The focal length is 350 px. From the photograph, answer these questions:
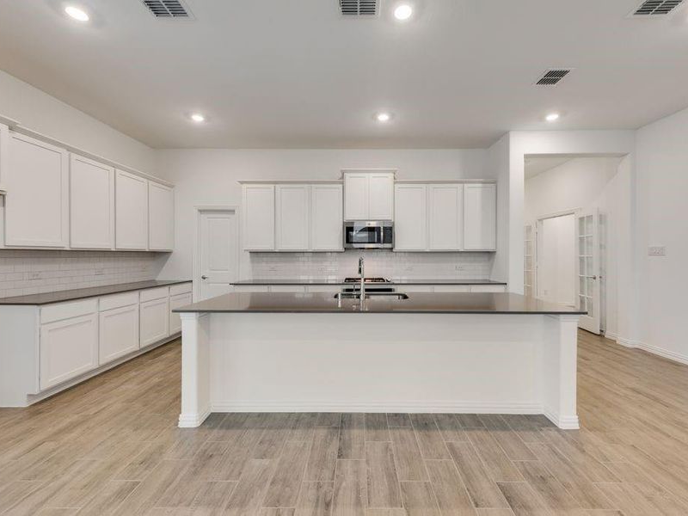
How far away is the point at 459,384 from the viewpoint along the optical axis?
2908 mm

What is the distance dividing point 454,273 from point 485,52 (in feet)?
11.3

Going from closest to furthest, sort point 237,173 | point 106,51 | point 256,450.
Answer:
point 256,450
point 106,51
point 237,173

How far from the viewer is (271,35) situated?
9.40 ft

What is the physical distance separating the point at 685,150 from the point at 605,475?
4.25 meters

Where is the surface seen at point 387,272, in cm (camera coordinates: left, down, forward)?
(-72, 23, 578)

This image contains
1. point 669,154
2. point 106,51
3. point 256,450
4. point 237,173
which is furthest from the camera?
point 237,173

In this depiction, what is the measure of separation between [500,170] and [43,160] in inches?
218

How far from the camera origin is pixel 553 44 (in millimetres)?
2870

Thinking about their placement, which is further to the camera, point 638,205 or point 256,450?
point 638,205

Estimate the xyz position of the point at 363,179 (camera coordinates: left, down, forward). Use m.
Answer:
(-0.31, -1.20, 5.39)

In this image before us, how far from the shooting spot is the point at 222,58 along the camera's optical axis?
320 centimetres

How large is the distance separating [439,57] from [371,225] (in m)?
2.63

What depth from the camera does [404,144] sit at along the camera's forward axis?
18.2ft

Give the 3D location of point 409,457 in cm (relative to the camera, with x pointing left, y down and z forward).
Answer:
(-43, 129, 227)

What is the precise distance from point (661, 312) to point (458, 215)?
9.57 ft

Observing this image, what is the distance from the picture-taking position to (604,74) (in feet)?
10.9

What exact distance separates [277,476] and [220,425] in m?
0.85

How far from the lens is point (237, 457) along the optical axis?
7.65ft

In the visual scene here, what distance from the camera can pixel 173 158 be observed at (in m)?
6.01

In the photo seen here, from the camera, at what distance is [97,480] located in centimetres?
215

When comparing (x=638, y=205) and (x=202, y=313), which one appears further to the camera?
(x=638, y=205)

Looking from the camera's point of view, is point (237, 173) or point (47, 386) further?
point (237, 173)
